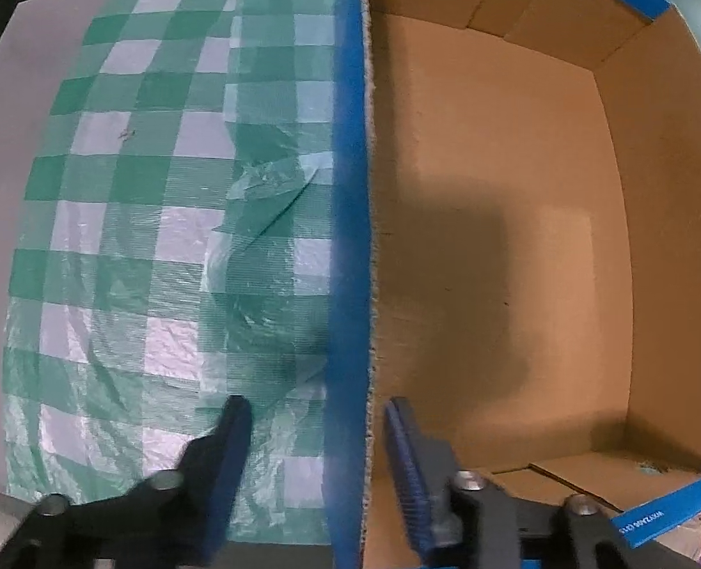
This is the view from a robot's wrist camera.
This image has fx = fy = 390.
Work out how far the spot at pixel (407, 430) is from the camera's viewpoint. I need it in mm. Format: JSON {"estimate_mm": 99}
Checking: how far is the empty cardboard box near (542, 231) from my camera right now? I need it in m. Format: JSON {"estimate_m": 0.222}
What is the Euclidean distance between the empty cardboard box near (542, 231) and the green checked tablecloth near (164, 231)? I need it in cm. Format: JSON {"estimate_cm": 21.9}
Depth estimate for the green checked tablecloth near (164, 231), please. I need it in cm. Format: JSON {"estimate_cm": 18.8}
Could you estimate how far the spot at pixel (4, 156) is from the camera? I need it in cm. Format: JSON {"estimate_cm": 17.4}
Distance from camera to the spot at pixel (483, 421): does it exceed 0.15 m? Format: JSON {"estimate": true}
